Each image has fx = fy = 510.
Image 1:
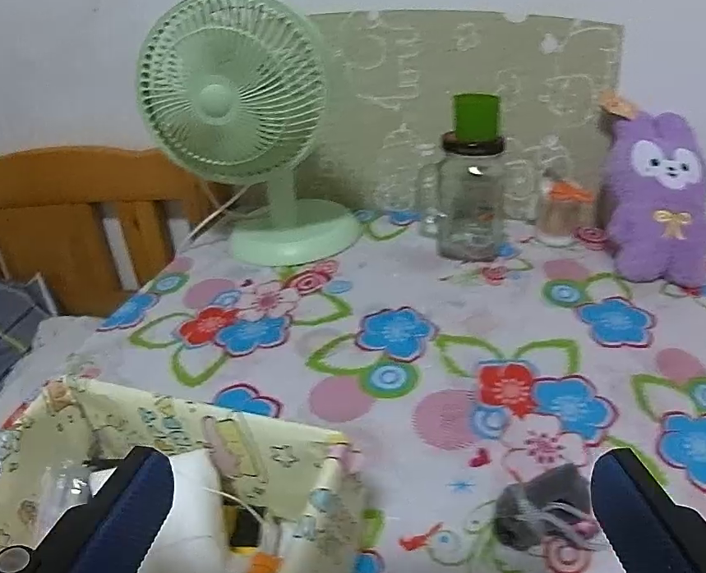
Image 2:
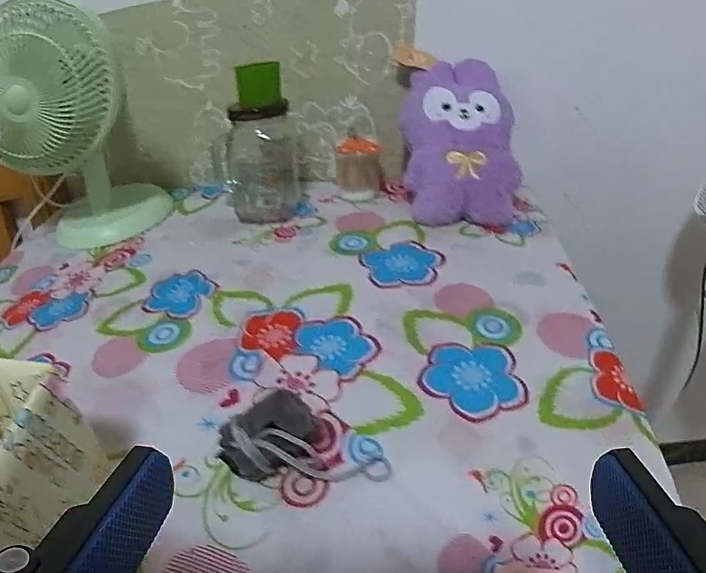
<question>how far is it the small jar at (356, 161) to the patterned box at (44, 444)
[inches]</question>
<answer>Approximately 18.9 in.</answer>
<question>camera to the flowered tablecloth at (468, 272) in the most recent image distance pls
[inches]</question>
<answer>Maybe 18.9 in.</answer>
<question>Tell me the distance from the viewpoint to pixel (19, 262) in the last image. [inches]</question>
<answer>Around 22.1 in.</answer>
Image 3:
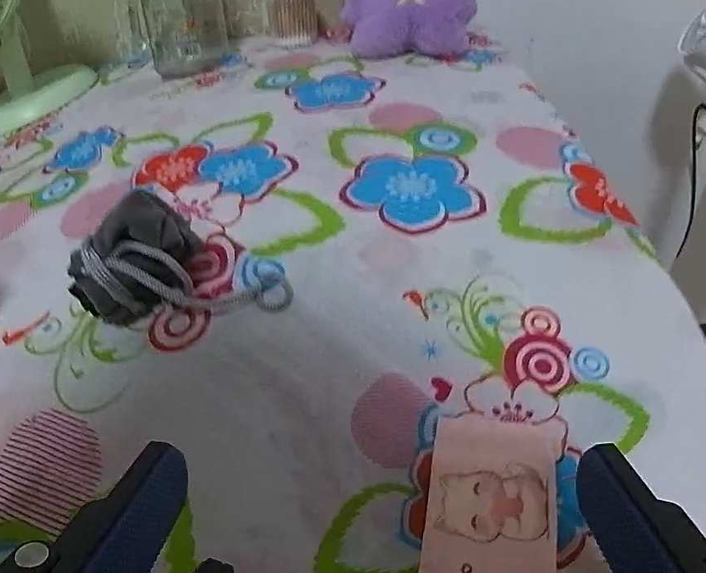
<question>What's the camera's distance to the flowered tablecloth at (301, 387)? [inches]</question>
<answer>About 7.3 in from the camera.</answer>
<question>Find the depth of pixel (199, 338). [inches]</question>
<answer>Its depth is about 8.2 in.</answer>
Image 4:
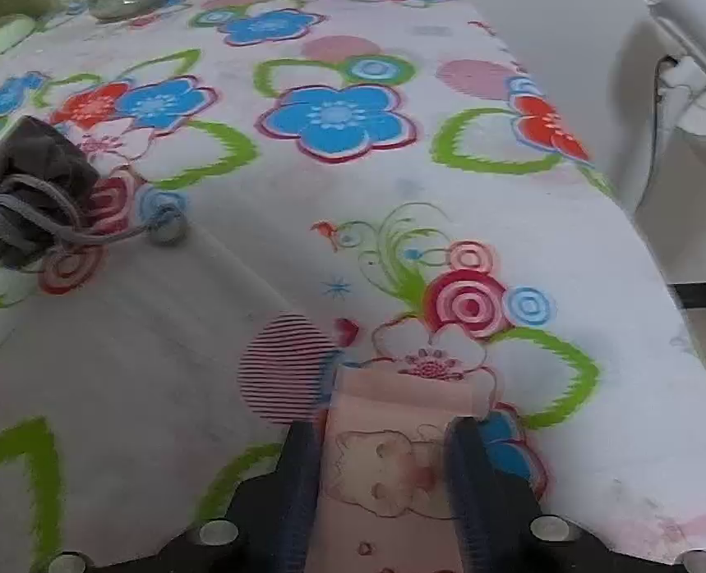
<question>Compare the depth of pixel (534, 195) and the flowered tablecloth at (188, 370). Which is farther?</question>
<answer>I think pixel (534, 195).</answer>
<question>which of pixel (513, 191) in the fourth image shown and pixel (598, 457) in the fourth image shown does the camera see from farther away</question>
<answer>My answer is pixel (513, 191) in the fourth image shown.</answer>
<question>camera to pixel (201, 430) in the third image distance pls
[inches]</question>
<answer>Roughly 6.9 in.</answer>
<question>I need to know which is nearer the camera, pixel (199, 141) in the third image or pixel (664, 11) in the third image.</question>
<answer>It's pixel (199, 141) in the third image.</answer>
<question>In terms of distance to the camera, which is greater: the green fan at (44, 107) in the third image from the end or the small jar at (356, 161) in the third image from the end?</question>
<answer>The small jar is further away.</answer>
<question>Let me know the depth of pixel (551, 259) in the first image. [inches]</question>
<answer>Estimated at 22.2 in.</answer>
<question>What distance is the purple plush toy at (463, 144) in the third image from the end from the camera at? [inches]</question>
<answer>I'd estimate 21.4 in.</answer>
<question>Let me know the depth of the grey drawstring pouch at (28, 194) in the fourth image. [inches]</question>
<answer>Looks like 6.5 in.</answer>
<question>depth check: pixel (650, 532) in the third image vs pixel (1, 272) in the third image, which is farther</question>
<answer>The more distant is pixel (1, 272) in the third image.</answer>
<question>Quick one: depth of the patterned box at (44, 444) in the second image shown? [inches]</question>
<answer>The patterned box at (44, 444) in the second image shown sits about 8.5 in away.</answer>
